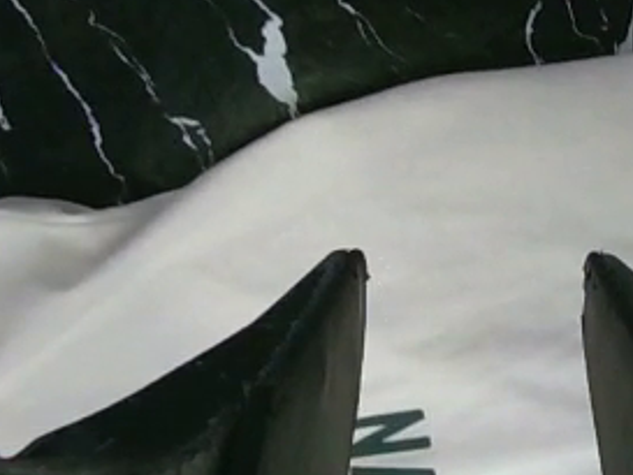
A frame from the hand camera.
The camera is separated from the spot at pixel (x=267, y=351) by 4.1 in.
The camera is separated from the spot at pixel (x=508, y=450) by 12.4 in.
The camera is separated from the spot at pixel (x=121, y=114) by 12.4 in.
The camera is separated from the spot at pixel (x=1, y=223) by 13.0 in.
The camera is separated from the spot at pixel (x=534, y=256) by 11.4 in.
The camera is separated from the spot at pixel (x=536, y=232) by 11.3 in.
